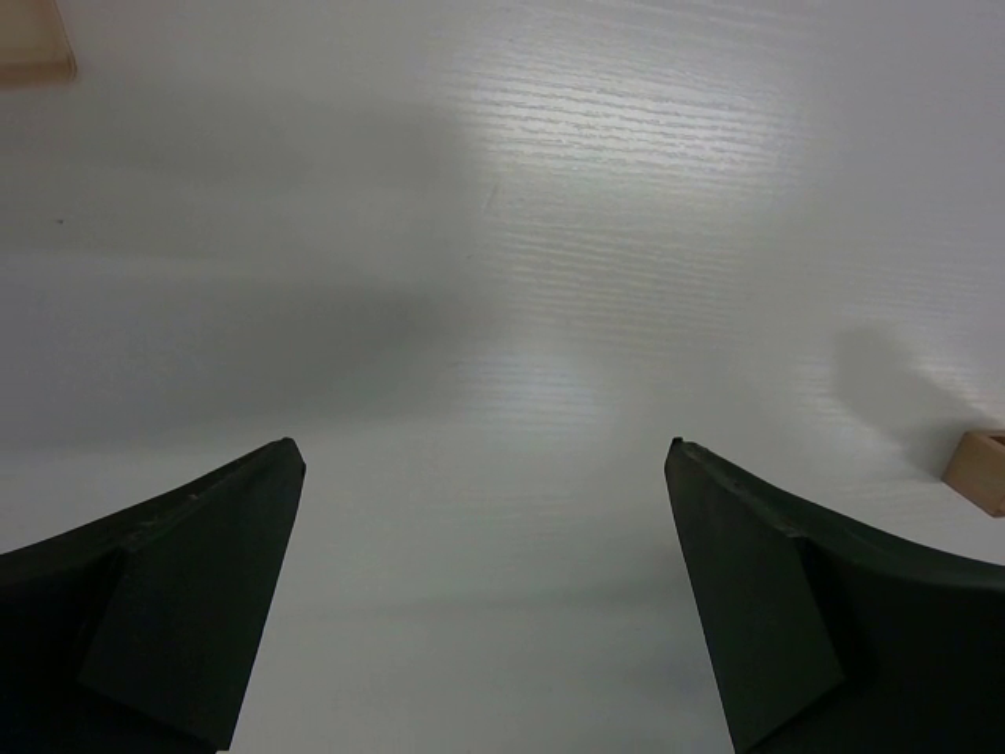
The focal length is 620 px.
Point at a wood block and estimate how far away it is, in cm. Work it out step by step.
Location: (975, 472)
Opposite edges: (973, 431), (973, 503)
Size in the image = 503 - 431 = 72 px
Actual size: about 3.4 cm
Distance = focal length * actual size / size in the image = 620 * 3.4 / 72 = 29.3 cm
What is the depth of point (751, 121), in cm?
20.3
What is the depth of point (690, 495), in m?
0.133
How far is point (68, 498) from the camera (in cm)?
21.2
